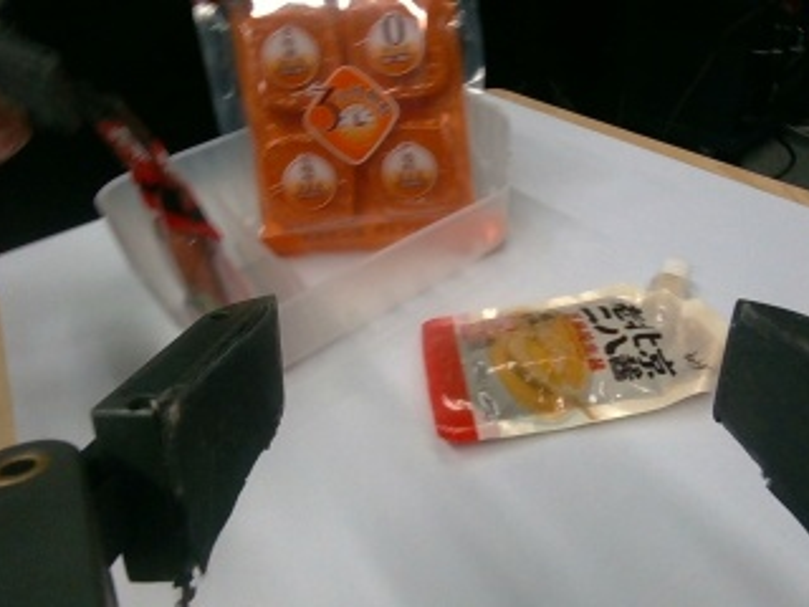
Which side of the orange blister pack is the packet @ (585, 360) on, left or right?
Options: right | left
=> right
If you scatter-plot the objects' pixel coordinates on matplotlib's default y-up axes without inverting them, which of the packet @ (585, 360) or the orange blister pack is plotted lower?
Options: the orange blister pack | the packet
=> the orange blister pack
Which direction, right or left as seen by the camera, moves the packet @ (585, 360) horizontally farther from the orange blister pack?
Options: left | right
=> right
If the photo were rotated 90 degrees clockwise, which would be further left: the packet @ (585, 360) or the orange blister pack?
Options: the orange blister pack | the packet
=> the packet
